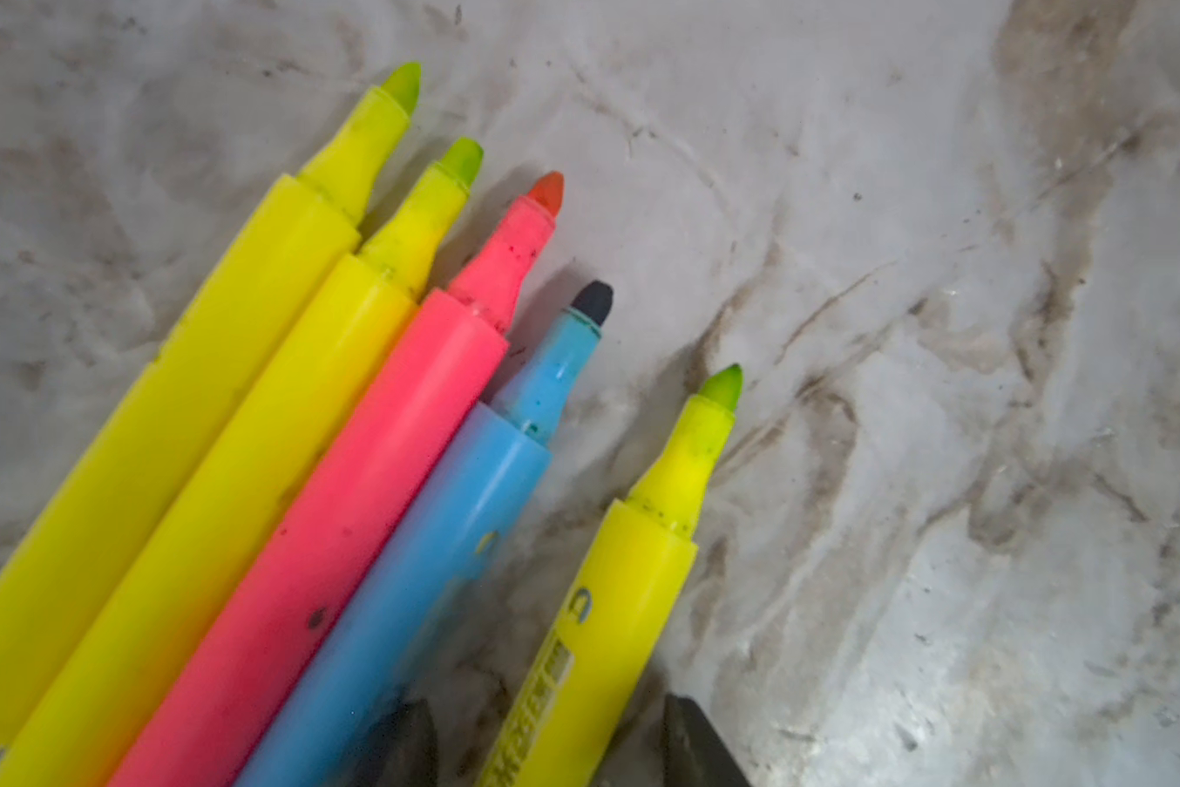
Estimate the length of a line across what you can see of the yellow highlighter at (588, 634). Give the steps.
True size ≈ 1.5 cm
Edge pixels: (555, 619), (647, 662)
Size in the image = √((647 - 555)² + (662 - 619)²) = 102 px
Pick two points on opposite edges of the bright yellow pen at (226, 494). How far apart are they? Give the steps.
True size ≈ 1.4 cm
Edge pixels: (193, 473), (273, 525)
Size in the image = √((273 - 193)² + (525 - 473)²) = 95 px
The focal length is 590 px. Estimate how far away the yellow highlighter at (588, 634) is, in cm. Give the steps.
Depth = focal length × true size / size in the image = 590 × 1.5 / 102 = 8.7 cm
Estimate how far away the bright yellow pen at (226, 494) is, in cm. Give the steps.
Depth = focal length × true size / size in the image = 590 × 1.4 / 95 = 8.7 cm
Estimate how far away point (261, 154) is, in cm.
10.5
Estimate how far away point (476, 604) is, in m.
0.100
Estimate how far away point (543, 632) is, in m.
0.100
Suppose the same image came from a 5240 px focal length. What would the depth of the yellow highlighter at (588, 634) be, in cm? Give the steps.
Depth = focal length × true size / size in the image = 5240 × 1.5 / 102 = 77.1 cm
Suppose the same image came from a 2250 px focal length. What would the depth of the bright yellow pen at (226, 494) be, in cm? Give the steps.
Depth = focal length × true size / size in the image = 2250 × 1.4 / 95 = 33.2 cm
